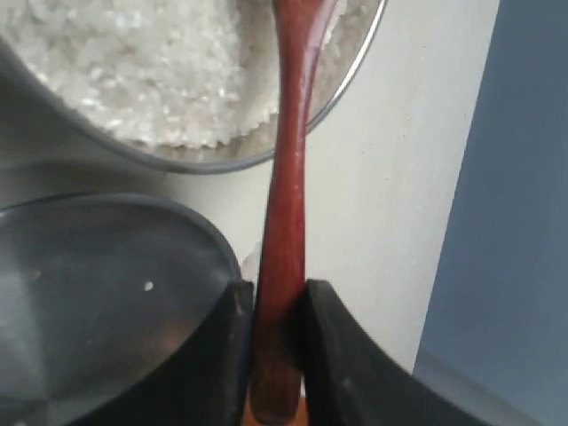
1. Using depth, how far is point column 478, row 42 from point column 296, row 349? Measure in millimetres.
413 millimetres
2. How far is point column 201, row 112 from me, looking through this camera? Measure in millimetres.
118 millimetres
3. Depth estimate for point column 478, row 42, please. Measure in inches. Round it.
17 inches
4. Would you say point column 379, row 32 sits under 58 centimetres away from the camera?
yes
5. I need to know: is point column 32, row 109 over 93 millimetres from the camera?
yes
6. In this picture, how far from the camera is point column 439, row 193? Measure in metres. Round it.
0.51 metres
